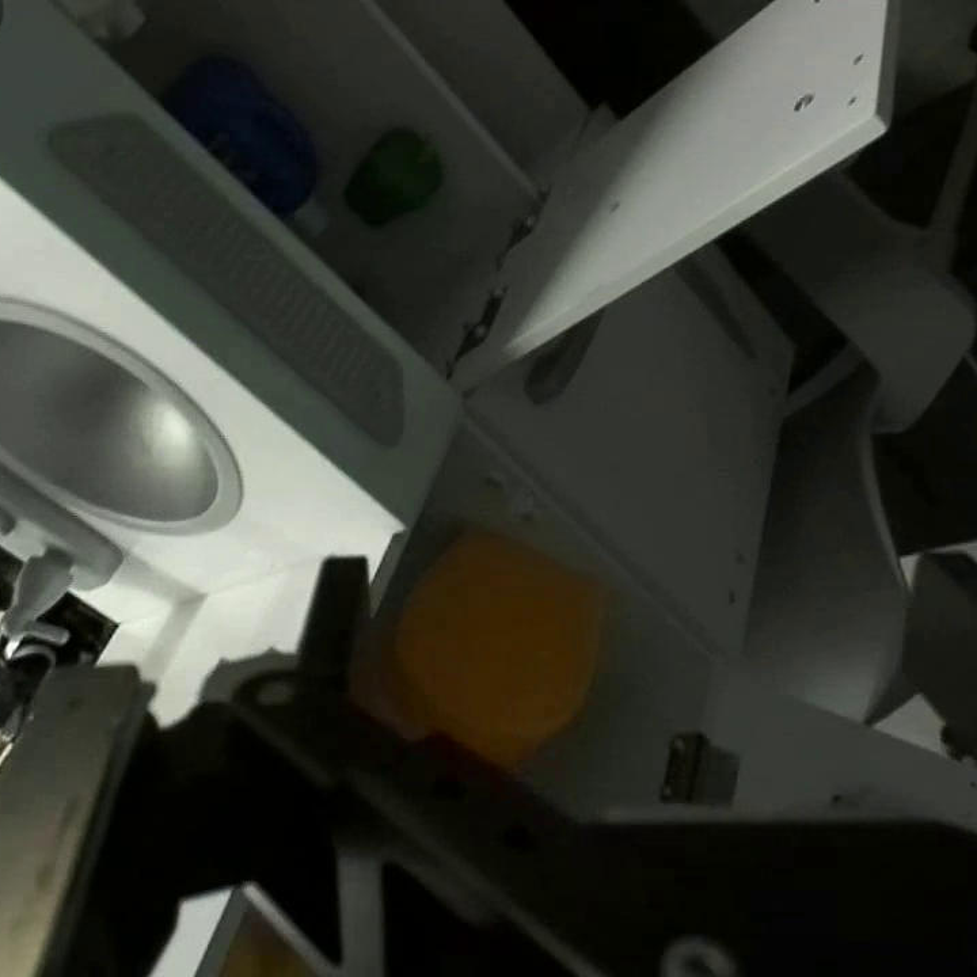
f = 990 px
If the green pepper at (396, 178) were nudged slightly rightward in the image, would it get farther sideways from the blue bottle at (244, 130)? yes
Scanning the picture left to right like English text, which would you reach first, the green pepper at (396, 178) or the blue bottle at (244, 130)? the blue bottle
